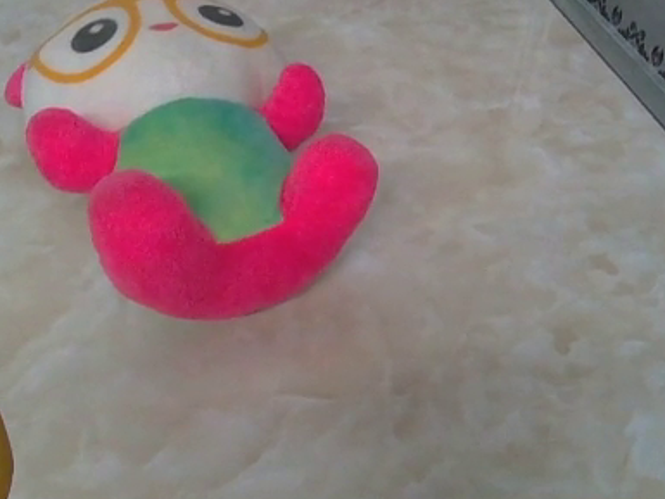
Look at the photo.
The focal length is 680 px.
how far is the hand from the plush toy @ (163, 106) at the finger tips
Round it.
About 8 inches

